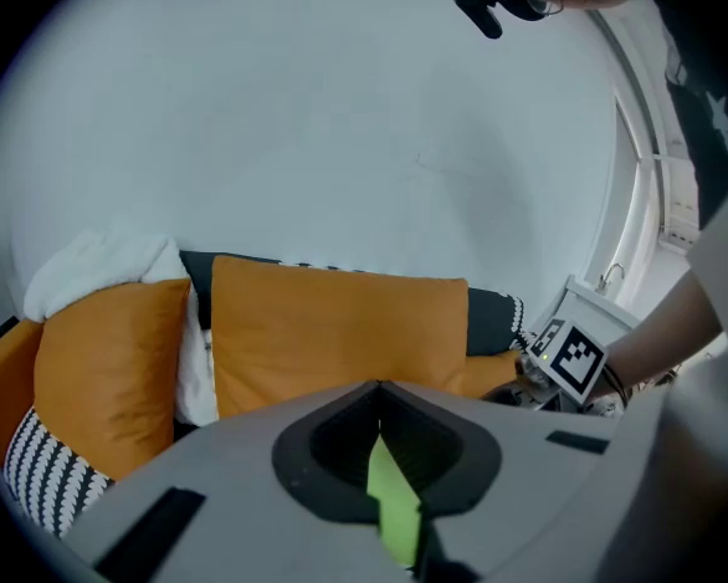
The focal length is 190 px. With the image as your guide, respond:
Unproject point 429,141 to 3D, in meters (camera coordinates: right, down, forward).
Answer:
(0.150, -0.355, 0.357)

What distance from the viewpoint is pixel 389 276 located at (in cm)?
36.1

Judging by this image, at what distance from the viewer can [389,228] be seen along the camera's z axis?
1.425 ft

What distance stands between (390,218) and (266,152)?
1.031 feet

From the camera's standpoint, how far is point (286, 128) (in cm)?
30.6

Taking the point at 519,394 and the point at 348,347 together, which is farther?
the point at 348,347

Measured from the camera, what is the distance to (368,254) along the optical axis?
45.3cm

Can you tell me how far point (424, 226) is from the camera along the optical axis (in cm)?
44.6

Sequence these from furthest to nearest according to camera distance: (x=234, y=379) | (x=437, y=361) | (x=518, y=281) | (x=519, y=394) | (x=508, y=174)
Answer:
(x=518, y=281) → (x=508, y=174) → (x=437, y=361) → (x=234, y=379) → (x=519, y=394)

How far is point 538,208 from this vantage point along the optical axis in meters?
0.467

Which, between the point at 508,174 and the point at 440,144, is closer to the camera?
the point at 440,144

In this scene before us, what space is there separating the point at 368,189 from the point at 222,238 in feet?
1.166

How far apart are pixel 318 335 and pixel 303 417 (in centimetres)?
22.6

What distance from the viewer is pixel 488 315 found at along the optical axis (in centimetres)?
51.4

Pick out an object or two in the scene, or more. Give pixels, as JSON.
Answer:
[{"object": "book", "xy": [393, 502]}]

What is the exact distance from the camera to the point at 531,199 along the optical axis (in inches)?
17.75

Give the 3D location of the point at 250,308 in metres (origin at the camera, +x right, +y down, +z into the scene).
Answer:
(-0.184, 0.028, 0.279)

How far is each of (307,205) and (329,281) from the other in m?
0.194
